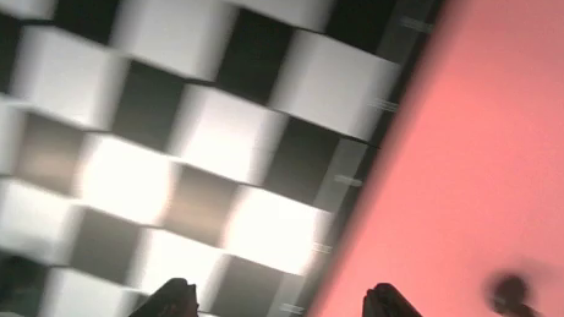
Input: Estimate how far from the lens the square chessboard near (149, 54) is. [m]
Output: Approximately 0.178 m
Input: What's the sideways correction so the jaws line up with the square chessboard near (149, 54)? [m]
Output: Left by 0.051 m
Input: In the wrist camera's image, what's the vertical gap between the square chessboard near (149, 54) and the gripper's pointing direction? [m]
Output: Up by 0.023 m
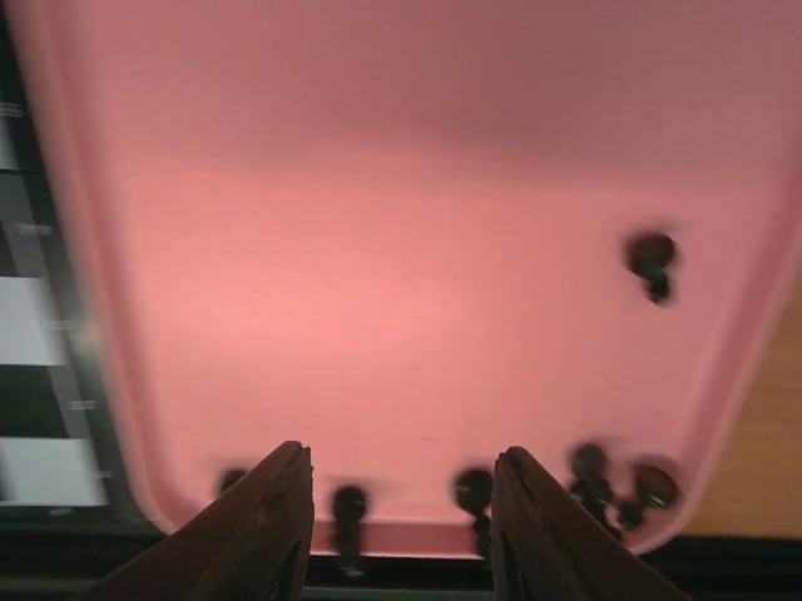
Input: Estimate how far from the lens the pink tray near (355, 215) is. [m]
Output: Approximately 0.156 m
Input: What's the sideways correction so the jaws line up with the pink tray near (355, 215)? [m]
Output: Left by 0.017 m
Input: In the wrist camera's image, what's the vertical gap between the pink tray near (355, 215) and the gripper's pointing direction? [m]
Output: Up by 0.028 m
